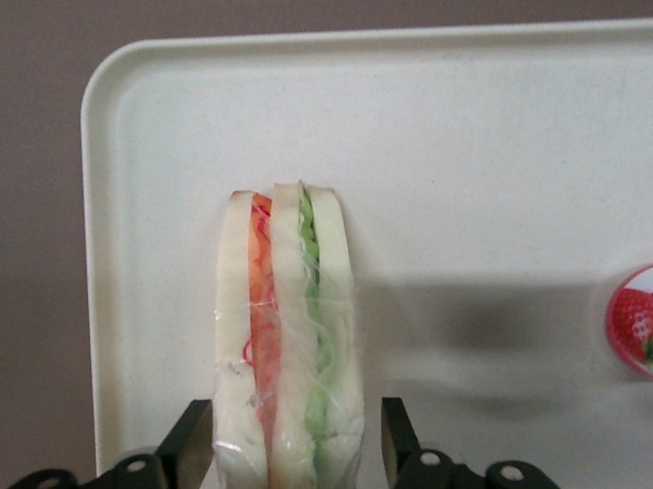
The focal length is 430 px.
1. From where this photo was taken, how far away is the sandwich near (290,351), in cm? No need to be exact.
13
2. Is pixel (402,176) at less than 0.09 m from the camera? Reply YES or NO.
NO
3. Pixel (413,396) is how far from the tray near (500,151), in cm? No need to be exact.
11
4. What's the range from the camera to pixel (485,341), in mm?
187
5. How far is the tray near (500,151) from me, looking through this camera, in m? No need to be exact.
0.18
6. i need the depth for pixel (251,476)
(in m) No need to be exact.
0.12
